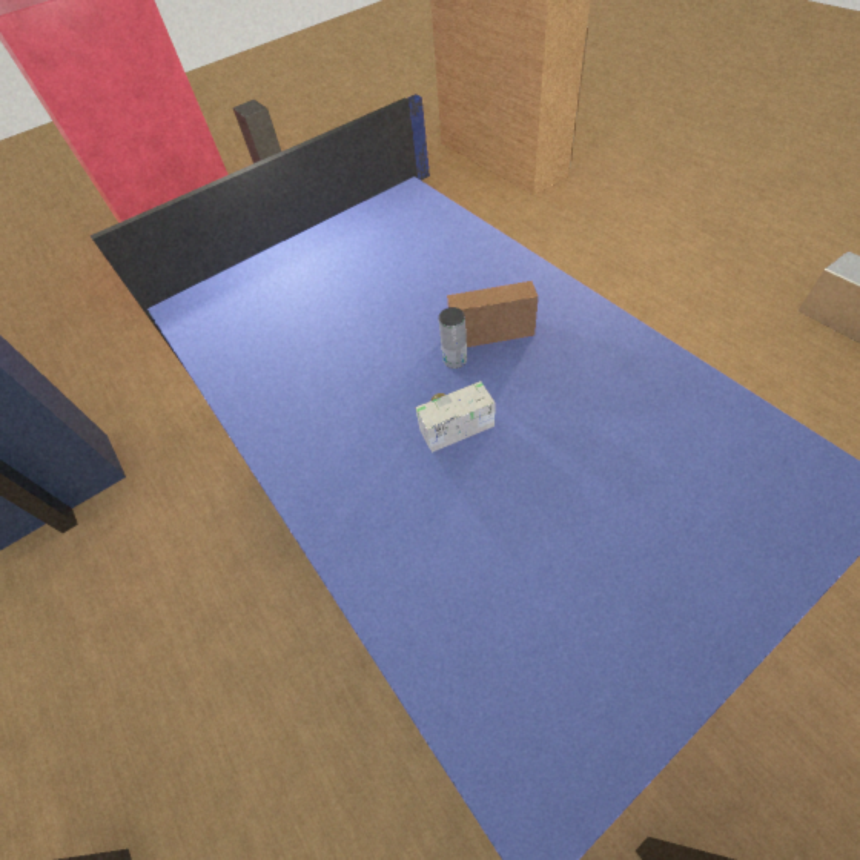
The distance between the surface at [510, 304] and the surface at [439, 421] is 12.2 in.
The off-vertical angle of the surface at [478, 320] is 0°.
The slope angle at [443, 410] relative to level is 0°.
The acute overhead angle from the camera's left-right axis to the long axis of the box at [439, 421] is 23°.
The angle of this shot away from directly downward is 35°.
